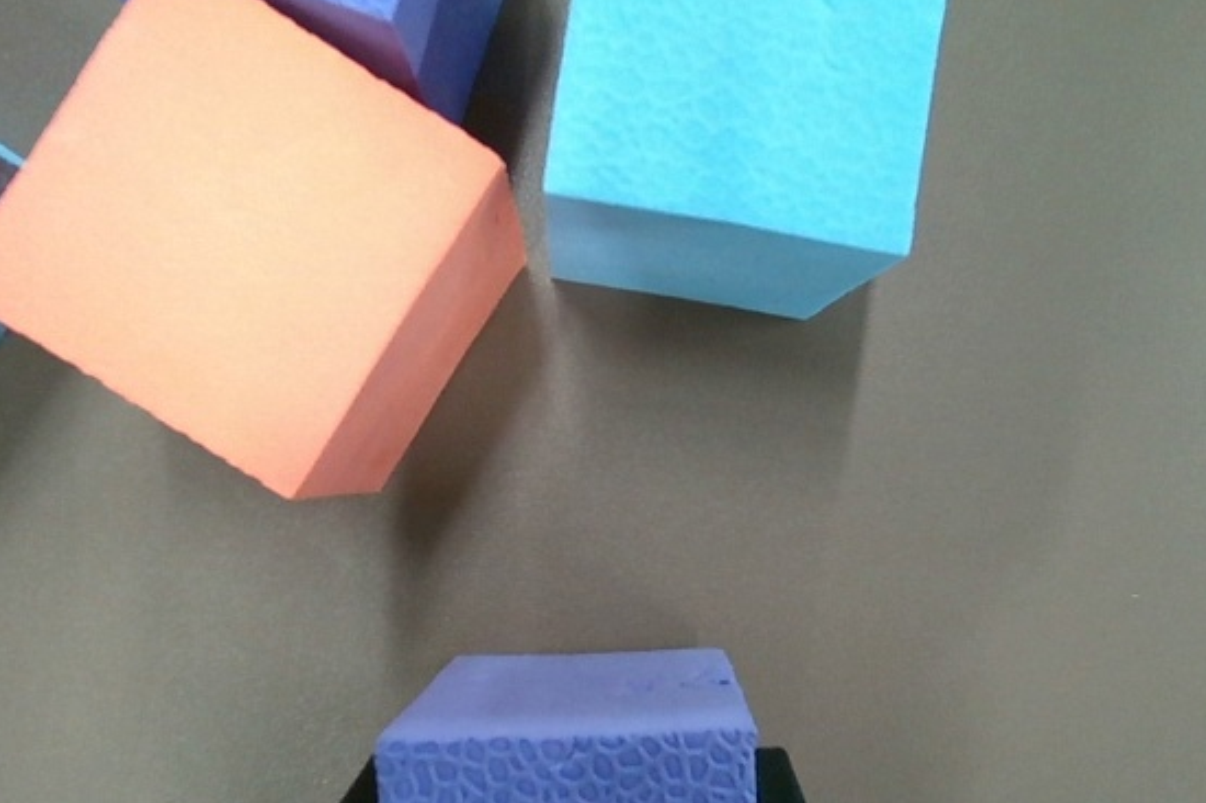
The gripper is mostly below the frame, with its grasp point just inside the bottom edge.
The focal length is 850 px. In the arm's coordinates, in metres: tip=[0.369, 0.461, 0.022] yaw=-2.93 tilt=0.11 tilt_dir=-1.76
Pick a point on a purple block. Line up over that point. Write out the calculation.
Purple block: pixel (562, 705)
Where the gripper would land: (578, 784)
Offset right in the picture ≈ -0.002 m
Offset up in the picture ≈ 0.022 m
Picture right, in the arm's axes = (cos(yaw), sin(yaw)) = (cos(-2.93), sin(-2.93)) = (-0.978, -0.210)
Picture up, in the arm's axes = (-sin(yaw), cos(yaw)) = (0.210, -0.978)
Move = offset right × picture right + offset up × picture up = -0.002 × (-0.978, -0.210) + 0.022 × (0.210, -0.978) = (0.007, -0.021) m
New position = tip + move = (0.369, 0.461) + (0.007, -0.021) = (0.376, 0.440) m
Distance to move = √(0.007² + (-0.021)²) = 0.022 m
Lined up to begin with (within 0.02 m)? 0.022 ≥ 0.02, so no
